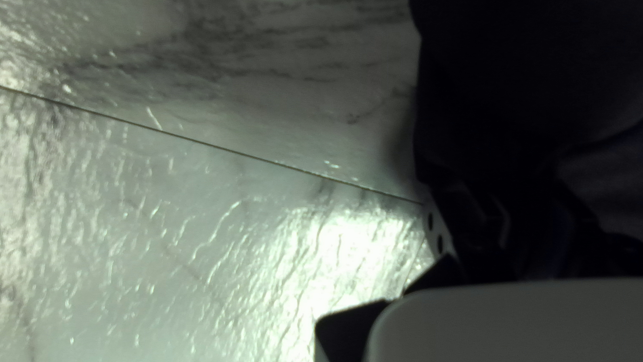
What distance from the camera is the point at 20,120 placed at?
0.390ft

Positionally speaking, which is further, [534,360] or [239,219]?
[239,219]

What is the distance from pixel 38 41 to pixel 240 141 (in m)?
0.06

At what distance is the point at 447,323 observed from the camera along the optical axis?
0.233ft

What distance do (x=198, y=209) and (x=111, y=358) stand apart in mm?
63

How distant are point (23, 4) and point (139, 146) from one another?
0.04 m

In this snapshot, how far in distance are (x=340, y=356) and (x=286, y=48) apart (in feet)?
0.29

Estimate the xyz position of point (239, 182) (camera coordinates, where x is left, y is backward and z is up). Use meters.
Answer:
(0.027, -0.141, 0.000)

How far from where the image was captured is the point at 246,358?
0.16 m

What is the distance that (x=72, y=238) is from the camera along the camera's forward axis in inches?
5.21

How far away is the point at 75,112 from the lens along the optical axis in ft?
0.40

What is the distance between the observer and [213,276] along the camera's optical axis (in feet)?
0.49

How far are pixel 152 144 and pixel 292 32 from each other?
0.177ft

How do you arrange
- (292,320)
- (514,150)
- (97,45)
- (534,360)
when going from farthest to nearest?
(292,320)
(514,150)
(97,45)
(534,360)

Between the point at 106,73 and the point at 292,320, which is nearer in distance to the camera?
the point at 106,73

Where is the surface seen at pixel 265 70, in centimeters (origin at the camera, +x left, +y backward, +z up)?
(1.7, -13.3, 3.4)

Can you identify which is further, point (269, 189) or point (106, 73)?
point (269, 189)

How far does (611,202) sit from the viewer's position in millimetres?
172

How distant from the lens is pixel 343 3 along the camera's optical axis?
0.13 meters

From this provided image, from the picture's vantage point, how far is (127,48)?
0.12 meters

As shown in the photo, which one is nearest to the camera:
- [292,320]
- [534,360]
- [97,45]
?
[534,360]

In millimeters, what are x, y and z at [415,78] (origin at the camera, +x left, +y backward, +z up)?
(-31, -147, 34)

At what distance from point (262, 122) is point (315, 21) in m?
0.03
